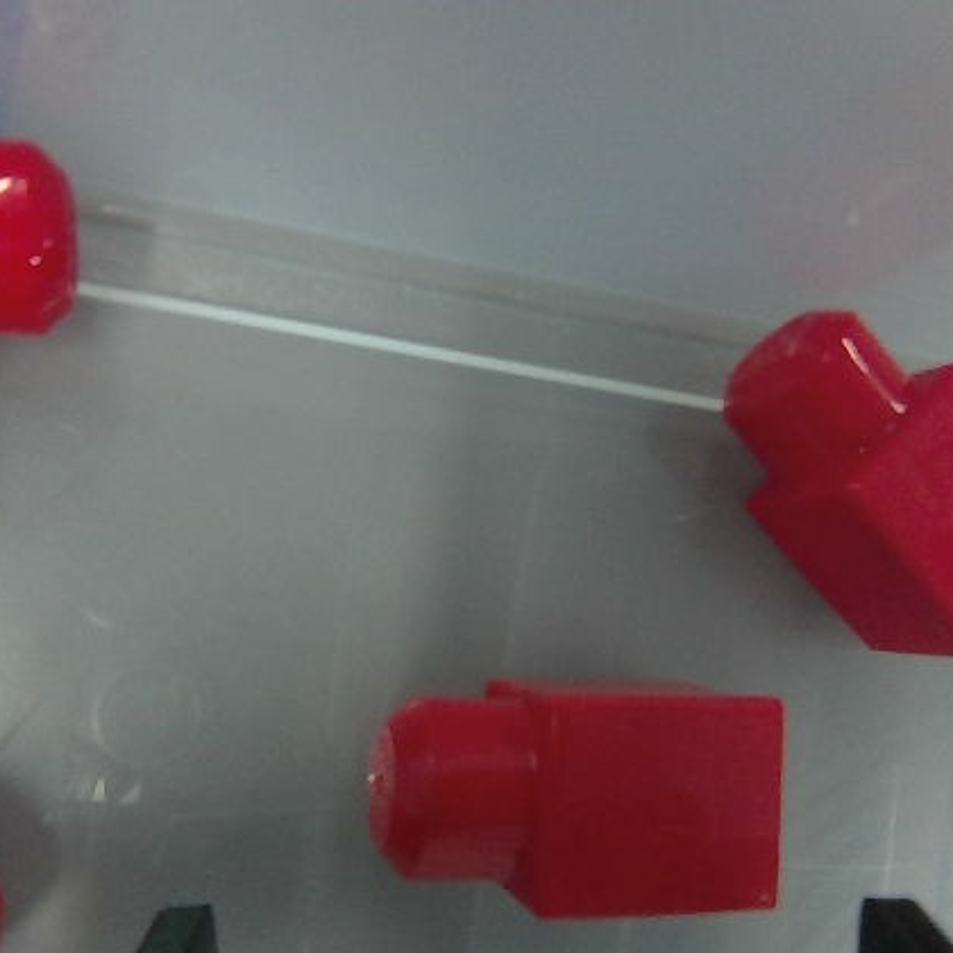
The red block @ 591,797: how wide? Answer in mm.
about 31 mm
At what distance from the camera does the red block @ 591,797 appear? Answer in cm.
about 14.5 cm
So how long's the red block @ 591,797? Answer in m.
about 0.060 m
